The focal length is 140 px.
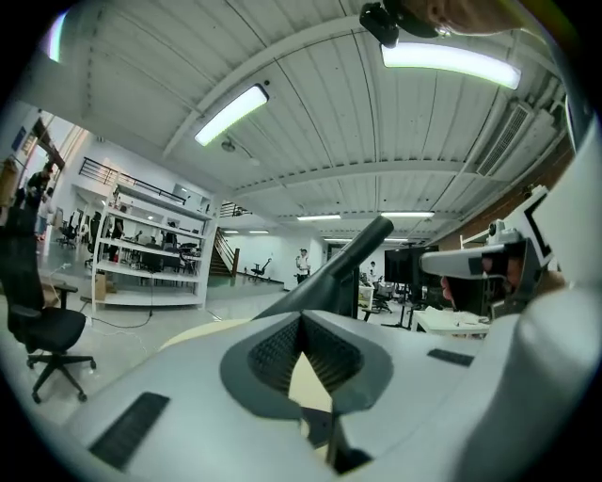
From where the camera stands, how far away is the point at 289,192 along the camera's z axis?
11.406 feet

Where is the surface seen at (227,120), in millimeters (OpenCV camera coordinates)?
(-806, -1315, 1167)

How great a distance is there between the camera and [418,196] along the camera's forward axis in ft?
8.662

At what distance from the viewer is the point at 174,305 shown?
6.921 ft

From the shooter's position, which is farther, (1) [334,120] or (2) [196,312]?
(2) [196,312]

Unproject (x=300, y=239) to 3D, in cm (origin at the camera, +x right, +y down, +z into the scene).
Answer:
(-3.5, -8.7, 529.3)

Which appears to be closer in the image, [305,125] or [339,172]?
[305,125]

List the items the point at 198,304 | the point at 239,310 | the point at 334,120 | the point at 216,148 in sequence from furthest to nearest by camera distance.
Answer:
the point at 239,310 → the point at 198,304 → the point at 216,148 → the point at 334,120

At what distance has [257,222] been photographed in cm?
536.6

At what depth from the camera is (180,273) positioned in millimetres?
2436

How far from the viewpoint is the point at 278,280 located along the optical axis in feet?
17.648

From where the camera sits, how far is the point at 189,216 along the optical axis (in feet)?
8.601

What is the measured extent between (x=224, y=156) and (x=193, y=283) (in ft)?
9.158

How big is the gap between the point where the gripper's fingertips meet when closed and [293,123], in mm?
2184

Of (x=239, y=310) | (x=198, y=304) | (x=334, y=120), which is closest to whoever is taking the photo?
(x=334, y=120)

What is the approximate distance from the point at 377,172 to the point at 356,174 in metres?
0.342

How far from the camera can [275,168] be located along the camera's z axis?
261.7cm

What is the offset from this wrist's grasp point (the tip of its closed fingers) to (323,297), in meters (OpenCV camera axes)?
(0.028, 0.040, 0.120)

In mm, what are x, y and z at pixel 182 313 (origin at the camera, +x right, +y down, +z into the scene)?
(-2131, 1288, 1944)

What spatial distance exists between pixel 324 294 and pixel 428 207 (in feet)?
14.323

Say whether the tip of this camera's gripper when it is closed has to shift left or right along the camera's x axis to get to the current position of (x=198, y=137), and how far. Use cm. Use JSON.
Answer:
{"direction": "left", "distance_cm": 134.1}

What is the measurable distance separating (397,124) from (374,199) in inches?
80.65

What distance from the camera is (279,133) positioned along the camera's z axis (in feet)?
5.723

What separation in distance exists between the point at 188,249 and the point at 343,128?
10.368 feet

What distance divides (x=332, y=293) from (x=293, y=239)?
5.169 meters

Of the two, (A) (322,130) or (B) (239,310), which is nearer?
(A) (322,130)

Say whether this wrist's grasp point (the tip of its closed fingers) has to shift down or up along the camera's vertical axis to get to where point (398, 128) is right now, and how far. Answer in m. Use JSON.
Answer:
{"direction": "up", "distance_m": 1.502}
